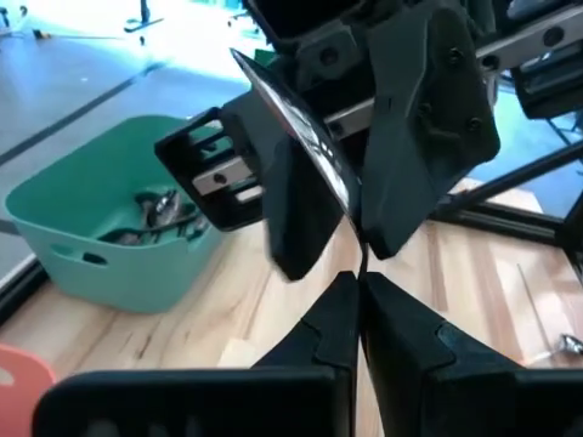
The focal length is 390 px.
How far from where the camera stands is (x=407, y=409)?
0.219 feet

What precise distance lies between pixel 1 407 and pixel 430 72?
0.38 metres

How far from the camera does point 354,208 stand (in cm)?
10.1

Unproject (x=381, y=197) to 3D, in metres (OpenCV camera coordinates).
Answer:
(0.023, -0.005, 0.098)

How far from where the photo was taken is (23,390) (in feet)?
0.96

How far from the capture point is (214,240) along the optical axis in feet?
1.68

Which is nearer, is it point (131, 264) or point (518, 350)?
point (131, 264)

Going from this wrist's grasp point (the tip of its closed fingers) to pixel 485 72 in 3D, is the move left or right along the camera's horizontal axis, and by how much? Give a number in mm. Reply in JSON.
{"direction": "right", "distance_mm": 52}

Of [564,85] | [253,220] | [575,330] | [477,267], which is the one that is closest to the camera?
[564,85]

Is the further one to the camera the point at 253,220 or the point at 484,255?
the point at 484,255

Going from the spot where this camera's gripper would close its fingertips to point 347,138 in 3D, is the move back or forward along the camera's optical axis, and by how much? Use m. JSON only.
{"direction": "forward", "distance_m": 0.055}

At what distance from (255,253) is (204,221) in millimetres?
86

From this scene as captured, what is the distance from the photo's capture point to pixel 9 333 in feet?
1.38

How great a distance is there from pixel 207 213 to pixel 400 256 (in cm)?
44.7

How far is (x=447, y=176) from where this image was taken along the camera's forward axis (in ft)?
0.40

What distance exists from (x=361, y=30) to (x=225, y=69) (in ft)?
11.84

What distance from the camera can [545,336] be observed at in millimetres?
492

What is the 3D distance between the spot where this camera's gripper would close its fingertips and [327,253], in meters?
0.47

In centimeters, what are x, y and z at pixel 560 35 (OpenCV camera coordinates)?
(9.6, -6.5, 13.2)

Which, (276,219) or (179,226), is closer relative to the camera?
(276,219)

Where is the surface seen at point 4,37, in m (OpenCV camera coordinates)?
(-2.292, -1.455, 3.347)

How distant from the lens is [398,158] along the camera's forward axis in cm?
10.3

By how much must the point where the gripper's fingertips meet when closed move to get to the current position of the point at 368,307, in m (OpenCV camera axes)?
(-0.002, 0.000, -0.019)

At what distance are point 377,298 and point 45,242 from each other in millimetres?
400

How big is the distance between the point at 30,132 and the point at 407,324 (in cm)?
268.9

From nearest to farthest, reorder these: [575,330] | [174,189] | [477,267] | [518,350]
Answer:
[518,350], [575,330], [477,267], [174,189]

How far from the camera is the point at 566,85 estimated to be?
14.5 centimetres
